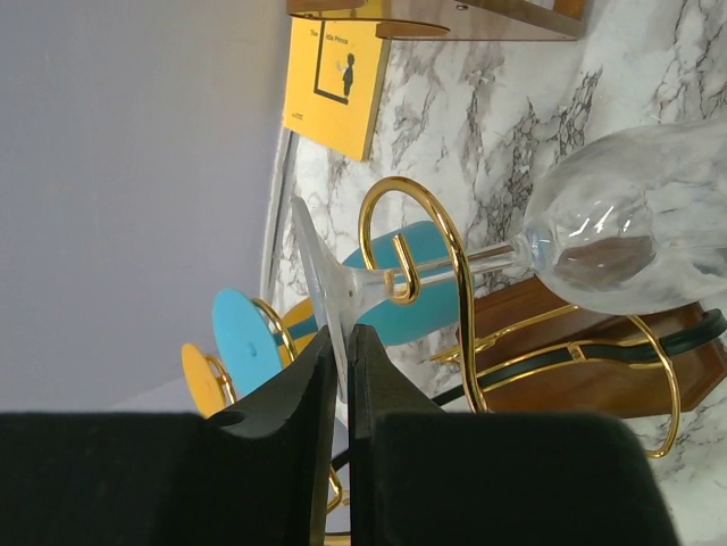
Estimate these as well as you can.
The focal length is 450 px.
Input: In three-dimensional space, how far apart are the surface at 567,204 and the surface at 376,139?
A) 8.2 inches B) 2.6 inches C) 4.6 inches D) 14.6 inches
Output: D
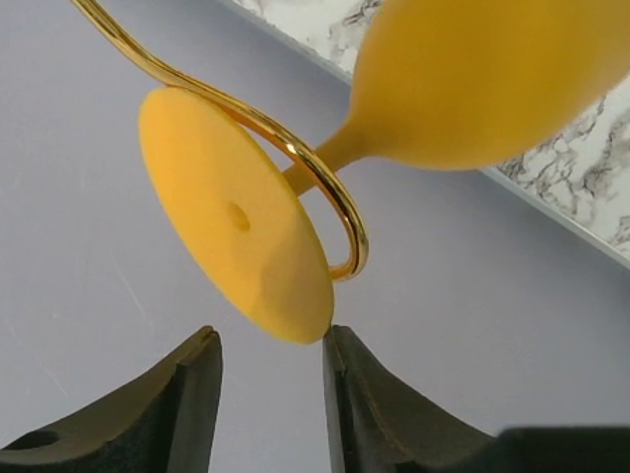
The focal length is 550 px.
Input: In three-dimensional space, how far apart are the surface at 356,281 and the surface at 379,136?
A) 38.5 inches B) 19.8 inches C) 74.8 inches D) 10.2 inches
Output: D
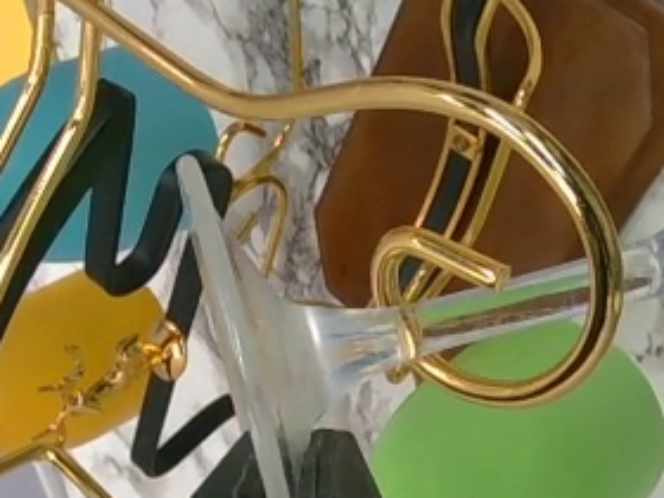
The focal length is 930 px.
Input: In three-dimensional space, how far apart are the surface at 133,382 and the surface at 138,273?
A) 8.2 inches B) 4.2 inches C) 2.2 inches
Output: C
